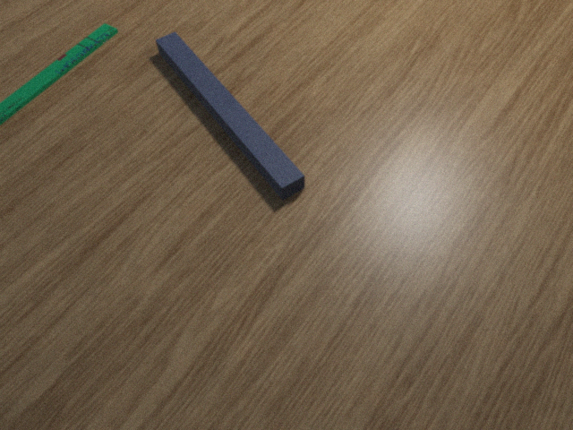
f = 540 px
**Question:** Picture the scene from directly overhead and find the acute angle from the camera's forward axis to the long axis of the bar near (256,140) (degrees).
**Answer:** 31 degrees

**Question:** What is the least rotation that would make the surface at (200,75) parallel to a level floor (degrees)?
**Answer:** 0 degrees

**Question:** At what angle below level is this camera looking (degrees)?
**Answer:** 55 degrees

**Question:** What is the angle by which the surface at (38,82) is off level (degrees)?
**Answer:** 1 degree

